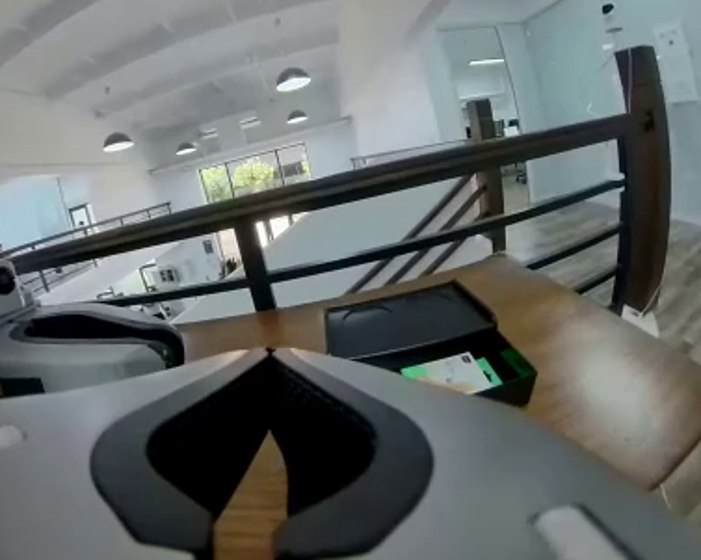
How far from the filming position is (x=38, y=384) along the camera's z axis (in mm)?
73

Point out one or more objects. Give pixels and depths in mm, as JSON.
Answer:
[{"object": "container", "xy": [423, 324], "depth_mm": 442}]

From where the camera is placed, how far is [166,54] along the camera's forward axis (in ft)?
9.03

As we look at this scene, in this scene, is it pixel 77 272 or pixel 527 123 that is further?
pixel 77 272

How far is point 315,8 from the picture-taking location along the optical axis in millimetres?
2931

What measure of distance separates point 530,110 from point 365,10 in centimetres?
240.8

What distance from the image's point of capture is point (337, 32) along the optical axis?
3.74 metres

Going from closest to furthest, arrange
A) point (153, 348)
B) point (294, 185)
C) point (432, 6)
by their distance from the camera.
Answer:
point (153, 348) < point (294, 185) < point (432, 6)

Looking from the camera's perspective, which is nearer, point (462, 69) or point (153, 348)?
point (153, 348)

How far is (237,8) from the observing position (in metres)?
2.46

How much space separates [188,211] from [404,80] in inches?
137.68

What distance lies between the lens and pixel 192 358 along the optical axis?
54.3 centimetres

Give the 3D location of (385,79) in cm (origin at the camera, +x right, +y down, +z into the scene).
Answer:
(62.6, -271.2, 334.5)

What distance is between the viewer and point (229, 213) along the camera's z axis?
64.8cm

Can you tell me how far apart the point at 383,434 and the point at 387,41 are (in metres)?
3.73

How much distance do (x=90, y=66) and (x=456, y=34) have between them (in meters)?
5.17

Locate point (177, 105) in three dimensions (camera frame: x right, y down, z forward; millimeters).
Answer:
(-3036, -3097, 3767)

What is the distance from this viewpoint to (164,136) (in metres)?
4.45
